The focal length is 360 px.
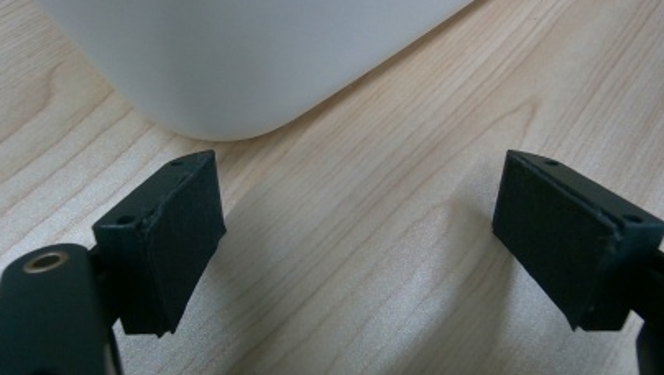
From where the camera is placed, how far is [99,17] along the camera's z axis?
0.200 ft

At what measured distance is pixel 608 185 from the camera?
0.107 m

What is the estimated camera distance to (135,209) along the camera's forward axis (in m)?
0.064

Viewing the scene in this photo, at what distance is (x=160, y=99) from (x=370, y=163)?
6.0 centimetres

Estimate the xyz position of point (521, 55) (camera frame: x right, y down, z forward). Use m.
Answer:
(0.069, -0.048, 0.127)

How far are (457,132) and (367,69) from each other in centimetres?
3.5

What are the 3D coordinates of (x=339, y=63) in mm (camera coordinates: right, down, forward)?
(2, -32, 93)

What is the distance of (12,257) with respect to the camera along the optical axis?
0.100 m

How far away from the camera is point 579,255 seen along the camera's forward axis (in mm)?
64

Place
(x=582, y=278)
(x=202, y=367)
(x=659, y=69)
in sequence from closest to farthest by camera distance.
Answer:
(x=582, y=278) → (x=202, y=367) → (x=659, y=69)

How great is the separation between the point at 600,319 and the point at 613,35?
120 mm

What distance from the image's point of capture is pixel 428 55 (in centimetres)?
12.8

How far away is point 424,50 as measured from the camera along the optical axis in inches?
5.06

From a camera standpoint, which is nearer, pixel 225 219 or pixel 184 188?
pixel 184 188

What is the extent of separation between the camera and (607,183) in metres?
0.107

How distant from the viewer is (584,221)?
0.062 meters

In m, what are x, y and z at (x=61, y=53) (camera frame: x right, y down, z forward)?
(-0.097, -0.048, 0.128)

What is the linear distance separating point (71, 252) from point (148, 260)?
0.55 inches

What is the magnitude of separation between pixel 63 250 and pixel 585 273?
0.303 feet

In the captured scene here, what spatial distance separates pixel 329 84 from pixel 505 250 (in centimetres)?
6.7

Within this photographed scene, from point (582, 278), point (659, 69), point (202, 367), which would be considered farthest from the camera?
point (659, 69)

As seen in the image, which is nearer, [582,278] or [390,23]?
[582,278]

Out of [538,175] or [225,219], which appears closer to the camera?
[538,175]
